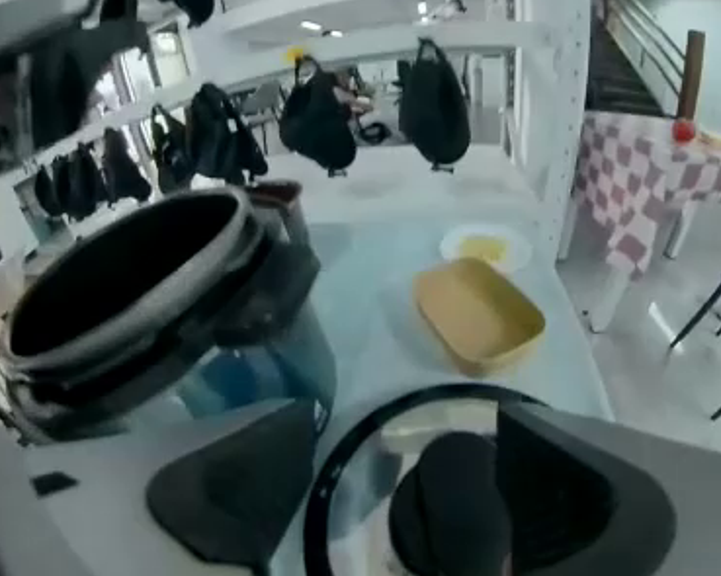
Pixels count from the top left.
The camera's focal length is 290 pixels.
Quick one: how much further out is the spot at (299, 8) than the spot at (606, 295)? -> 312 centimetres
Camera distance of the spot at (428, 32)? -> 44 centimetres
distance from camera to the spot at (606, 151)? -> 74 centimetres
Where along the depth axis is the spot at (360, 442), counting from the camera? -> 25 centimetres
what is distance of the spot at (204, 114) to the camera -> 63 centimetres
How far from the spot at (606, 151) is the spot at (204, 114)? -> 126 centimetres
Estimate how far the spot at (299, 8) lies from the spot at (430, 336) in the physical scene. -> 631 centimetres
